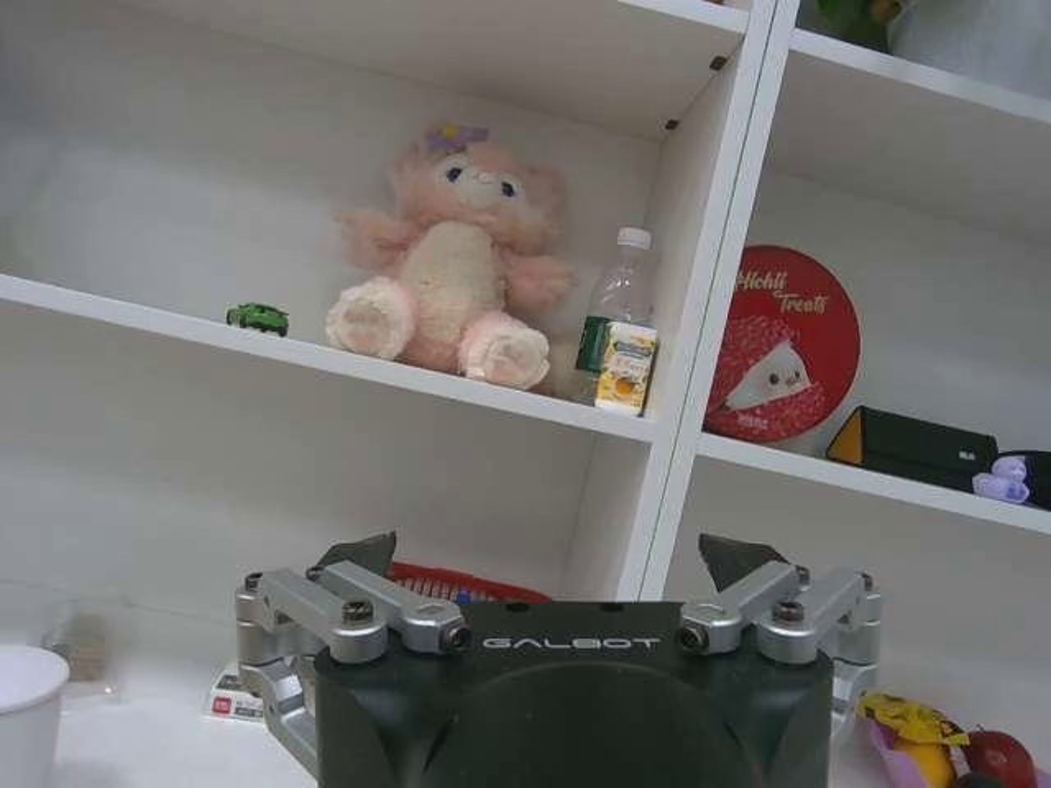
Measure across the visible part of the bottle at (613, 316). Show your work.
Physical span ≈ 6.2 cm
Edges: (587, 310), (649, 326)
Span in the image = √((649 − 587)² + (326 − 310)²) = 64 px
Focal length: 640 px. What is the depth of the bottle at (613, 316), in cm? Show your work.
Depth = focal length × physical span / span in the image = 640 × 6.2 / 64 = 62.0 cm
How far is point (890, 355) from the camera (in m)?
0.794
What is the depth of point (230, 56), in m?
0.730
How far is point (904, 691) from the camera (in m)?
0.816
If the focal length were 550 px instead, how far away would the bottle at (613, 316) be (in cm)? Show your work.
Depth = focal length × physical span / span in the image = 550 × 6.2 / 64 = 53.3 cm
